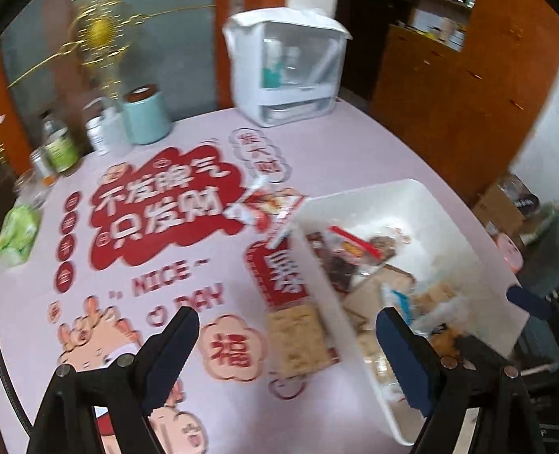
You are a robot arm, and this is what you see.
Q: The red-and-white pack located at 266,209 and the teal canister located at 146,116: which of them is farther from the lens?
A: My answer is the teal canister.
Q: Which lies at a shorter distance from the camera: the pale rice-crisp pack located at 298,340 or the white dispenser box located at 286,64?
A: Closer: the pale rice-crisp pack
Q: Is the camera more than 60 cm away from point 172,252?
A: No.
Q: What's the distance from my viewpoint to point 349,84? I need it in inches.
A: Somewhere near 111 in.
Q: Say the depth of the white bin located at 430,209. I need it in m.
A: About 0.36 m.
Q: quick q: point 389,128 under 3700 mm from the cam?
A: Yes.
